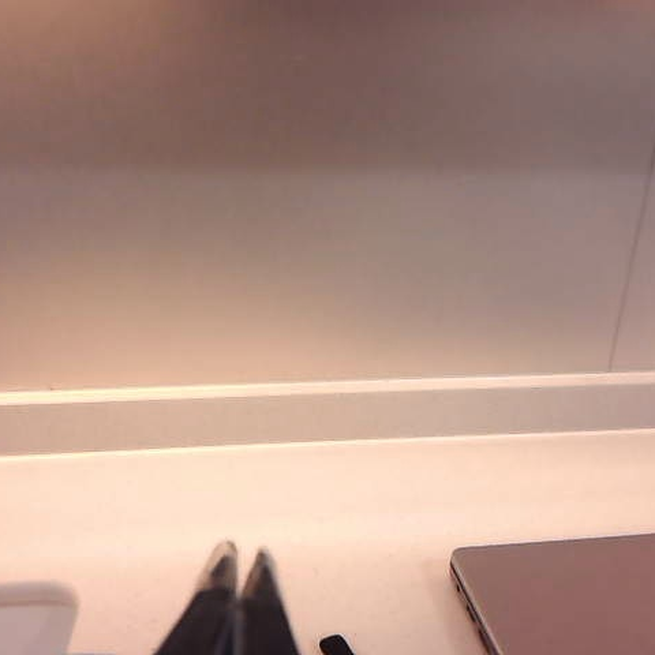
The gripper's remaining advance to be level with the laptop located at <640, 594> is 176 mm.
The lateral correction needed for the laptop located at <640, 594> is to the right.
